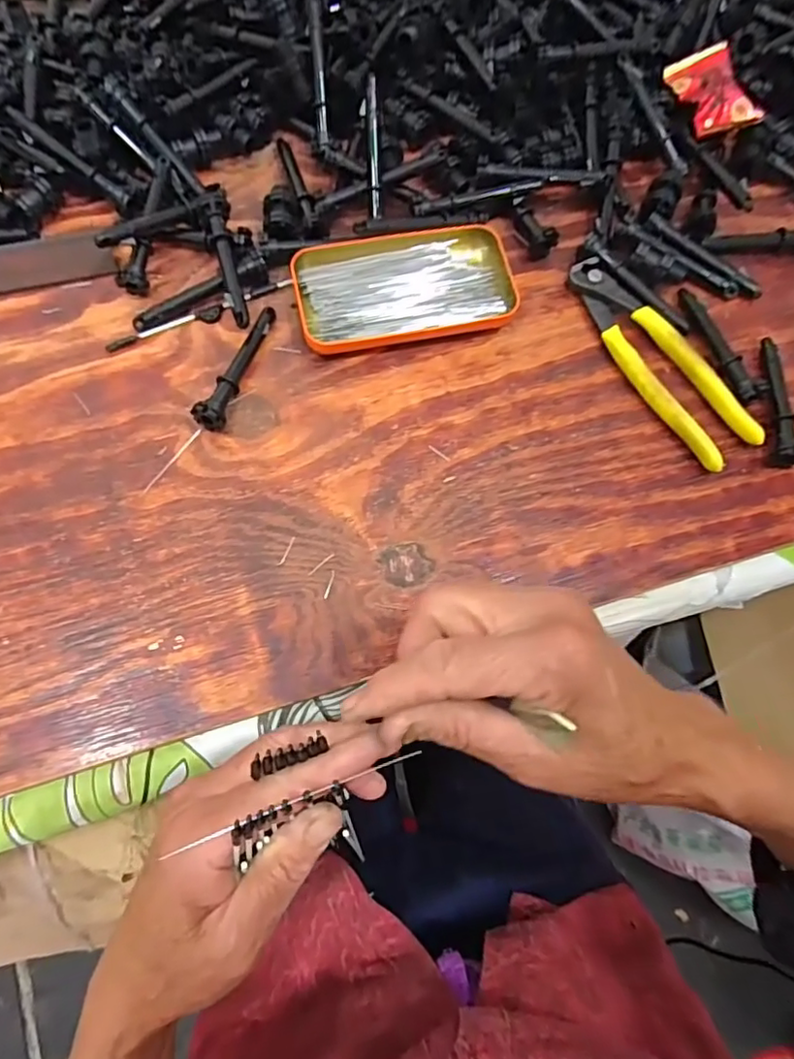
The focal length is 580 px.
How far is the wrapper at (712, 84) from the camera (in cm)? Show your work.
Edges: (691, 55), (731, 130)
Real span across the view: about 6.2 cm
Apparent span = sqrt((731 - 691)^2 + (130 - 55)^2) = 85 px
Distance = focal length * real span / apparent span = 580 * 6.2 / 85 = 42.3 cm
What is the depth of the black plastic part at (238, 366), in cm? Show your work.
Edges: (264, 307), (204, 429)
Real span across the view: about 8.8 cm
Apparent span = sqrt((264 - 204)^2 + (429 - 307)^2) = 136 px
Distance = focal length * real span / apparent span = 580 * 8.8 / 136 = 37.5 cm
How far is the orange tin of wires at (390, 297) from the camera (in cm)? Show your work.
Edges: (296, 306), (510, 268)
Real span across the view: about 14.5 cm
Apparent span = sqrt((510 - 296)^2 + (306 - 268)^2) = 217 px
Distance = focal length * real span / apparent span = 580 * 14.5 / 217 = 38.8 cm
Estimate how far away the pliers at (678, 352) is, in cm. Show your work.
Edges: (585, 259), (751, 446)
Real span across the view: about 16.5 cm
Apparent span = sqrt((751 - 585)^2 + (446 - 259)^2) = 250 px
Distance = focal length * real span / apparent span = 580 * 16.5 / 250 = 38.3 cm
